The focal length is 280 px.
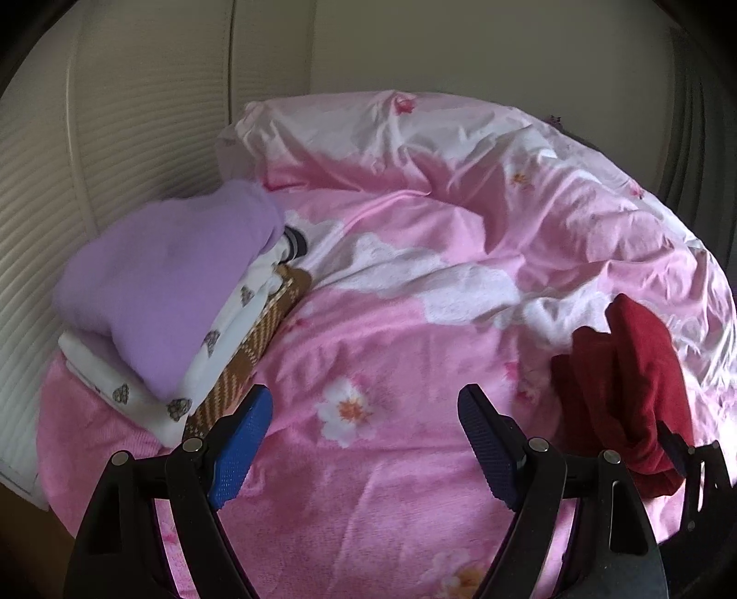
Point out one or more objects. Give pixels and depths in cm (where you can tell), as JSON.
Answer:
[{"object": "rumpled pink flowered bedcover", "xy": [392, 323], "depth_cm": 28.7}, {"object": "ribbed cream panel", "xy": [115, 138]}, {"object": "red garment", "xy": [631, 378]}]

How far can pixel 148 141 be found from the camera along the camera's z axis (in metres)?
0.715

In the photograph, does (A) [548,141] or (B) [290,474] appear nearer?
(B) [290,474]

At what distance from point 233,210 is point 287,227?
110 millimetres

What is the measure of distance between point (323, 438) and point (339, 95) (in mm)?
624

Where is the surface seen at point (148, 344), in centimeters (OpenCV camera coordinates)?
(-12.9, 1.9, 13.2)

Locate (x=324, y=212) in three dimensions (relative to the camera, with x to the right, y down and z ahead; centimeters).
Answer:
(-6.1, -15.1, 40.9)

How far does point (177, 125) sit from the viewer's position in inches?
32.29

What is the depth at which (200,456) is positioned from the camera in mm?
64

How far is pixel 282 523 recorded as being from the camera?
0.153m

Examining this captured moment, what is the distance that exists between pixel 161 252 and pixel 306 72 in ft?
7.387

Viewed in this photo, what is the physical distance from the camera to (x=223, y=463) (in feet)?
0.217

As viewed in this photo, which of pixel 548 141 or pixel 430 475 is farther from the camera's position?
pixel 548 141

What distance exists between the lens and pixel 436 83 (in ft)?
4.817

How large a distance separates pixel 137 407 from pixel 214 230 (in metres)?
0.152

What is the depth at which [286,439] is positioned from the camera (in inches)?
8.66

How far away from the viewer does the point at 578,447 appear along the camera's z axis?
18.5 cm

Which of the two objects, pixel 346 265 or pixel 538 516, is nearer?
pixel 538 516
